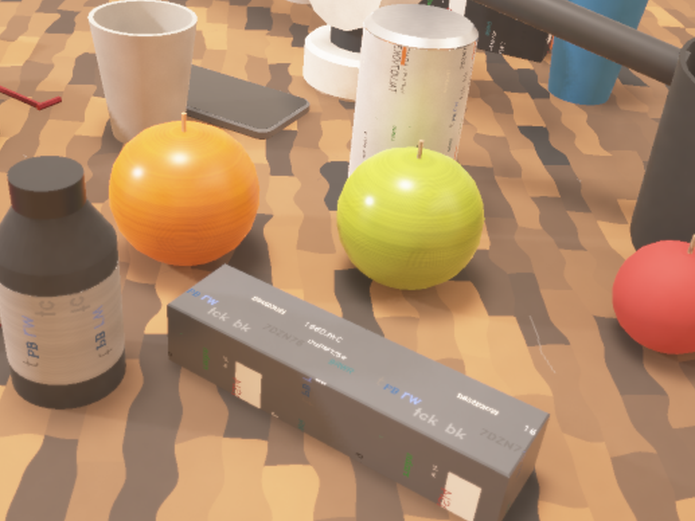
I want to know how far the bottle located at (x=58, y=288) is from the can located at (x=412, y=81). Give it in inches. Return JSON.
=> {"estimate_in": 9.1}
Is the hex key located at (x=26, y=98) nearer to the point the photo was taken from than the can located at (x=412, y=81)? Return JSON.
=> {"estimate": false}
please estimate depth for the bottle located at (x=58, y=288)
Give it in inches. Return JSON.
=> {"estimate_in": 13.9}
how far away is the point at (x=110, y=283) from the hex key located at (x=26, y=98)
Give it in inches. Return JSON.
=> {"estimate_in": 12.9}
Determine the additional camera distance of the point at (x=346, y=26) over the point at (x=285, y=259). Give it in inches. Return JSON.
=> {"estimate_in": 6.4}
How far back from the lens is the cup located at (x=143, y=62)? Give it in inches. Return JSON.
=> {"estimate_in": 22.0}
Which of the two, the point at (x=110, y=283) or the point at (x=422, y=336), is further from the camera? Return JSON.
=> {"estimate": "point at (x=422, y=336)"}
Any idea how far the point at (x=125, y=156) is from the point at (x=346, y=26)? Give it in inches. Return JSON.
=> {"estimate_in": 10.6}
